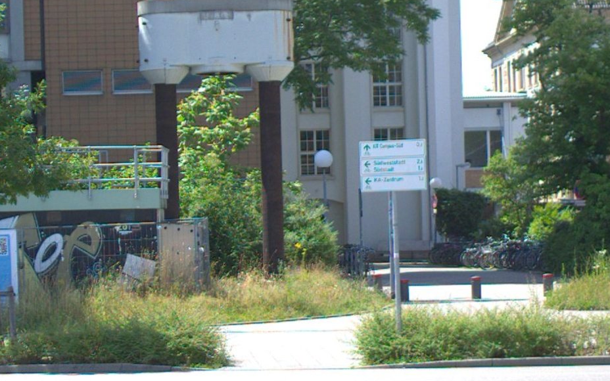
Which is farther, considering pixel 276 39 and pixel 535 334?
pixel 276 39

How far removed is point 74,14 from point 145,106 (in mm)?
3757

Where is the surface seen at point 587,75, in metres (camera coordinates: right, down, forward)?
(8.67, -3.49, 69.91)

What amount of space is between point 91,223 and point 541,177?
101 ft

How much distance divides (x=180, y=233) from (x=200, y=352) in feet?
39.1

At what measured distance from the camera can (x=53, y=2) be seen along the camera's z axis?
73.0 m

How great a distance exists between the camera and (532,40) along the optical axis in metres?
73.7

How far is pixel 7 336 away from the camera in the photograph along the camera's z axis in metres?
35.6

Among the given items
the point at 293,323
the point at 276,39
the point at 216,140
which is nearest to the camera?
the point at 293,323

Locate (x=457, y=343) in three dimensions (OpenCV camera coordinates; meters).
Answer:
(2.26, 2.26, 33.61)

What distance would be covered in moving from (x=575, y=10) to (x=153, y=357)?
3798cm

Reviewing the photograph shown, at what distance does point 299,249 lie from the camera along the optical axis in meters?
52.0

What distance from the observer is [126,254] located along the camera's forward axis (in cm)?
4557

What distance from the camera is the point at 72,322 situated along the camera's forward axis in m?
35.4

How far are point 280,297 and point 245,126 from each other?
1863 centimetres

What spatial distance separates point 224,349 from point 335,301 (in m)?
10.6

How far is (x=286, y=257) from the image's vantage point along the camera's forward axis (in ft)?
171

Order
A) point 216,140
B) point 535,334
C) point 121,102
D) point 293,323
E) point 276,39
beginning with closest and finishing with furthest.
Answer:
point 535,334 → point 293,323 → point 276,39 → point 216,140 → point 121,102

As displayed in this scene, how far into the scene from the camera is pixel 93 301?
43142 mm

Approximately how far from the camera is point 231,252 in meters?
55.8

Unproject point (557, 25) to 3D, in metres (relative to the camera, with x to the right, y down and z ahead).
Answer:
(8.12, -5.28, 73.33)

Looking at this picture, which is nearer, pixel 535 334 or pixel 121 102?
pixel 535 334

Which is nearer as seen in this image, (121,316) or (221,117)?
(121,316)
